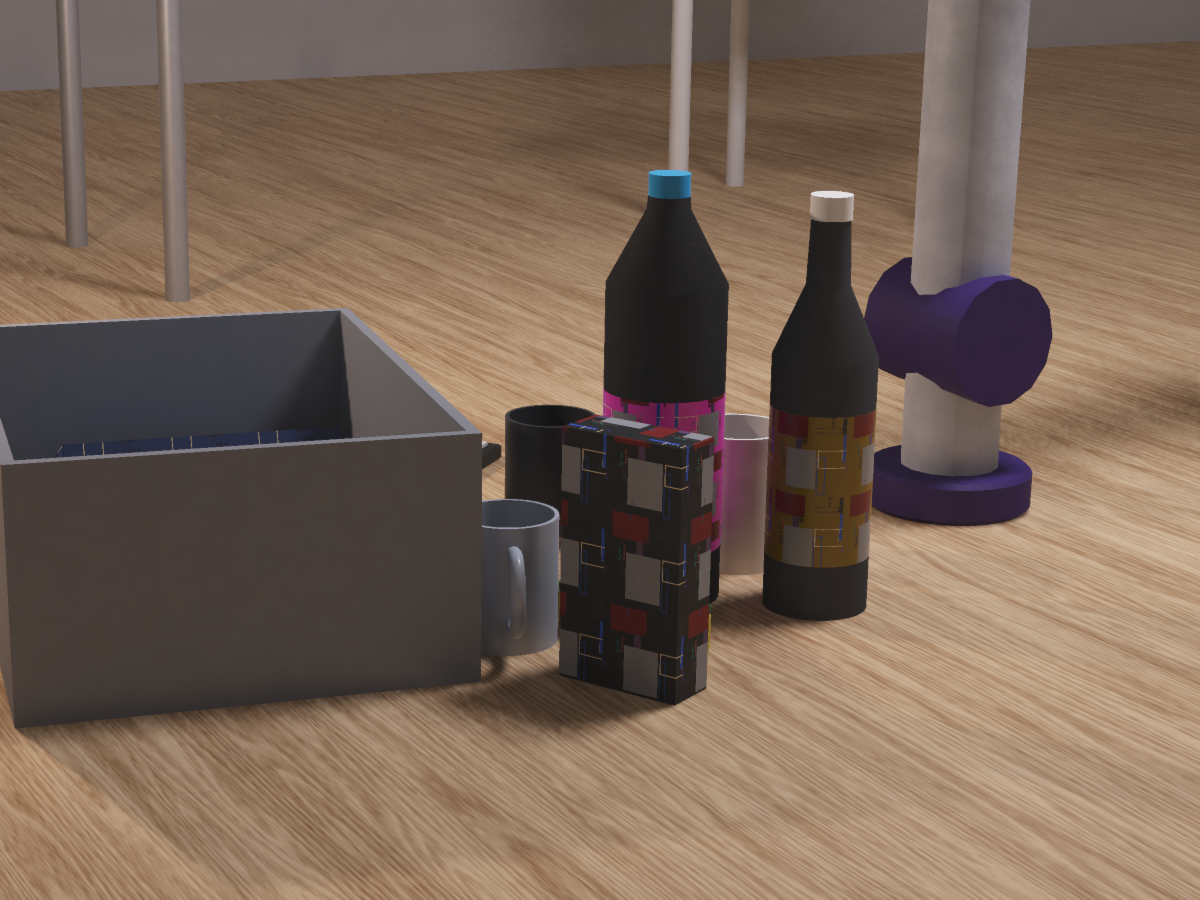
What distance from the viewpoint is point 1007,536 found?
1.877 metres

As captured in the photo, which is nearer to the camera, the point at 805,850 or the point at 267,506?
the point at 805,850

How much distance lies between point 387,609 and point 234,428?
39.4 cm

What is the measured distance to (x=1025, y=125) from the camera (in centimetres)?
438.2

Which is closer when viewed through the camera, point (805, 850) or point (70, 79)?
point (805, 850)

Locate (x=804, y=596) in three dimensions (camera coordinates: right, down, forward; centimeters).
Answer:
(14.6, 10.5, 166.9)

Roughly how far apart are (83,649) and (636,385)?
1.416 feet

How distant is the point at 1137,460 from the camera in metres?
2.106

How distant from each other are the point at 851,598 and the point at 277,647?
42.8cm

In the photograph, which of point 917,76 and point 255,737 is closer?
point 255,737

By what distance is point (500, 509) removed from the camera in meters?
1.635

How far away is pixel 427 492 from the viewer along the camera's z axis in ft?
4.913

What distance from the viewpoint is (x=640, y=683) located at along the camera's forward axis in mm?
1520

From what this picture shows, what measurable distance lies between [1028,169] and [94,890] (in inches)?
112.51

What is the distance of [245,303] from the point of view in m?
2.697

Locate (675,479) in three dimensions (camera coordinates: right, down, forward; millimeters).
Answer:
(47, 19, 1470)

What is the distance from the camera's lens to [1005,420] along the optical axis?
2238 mm
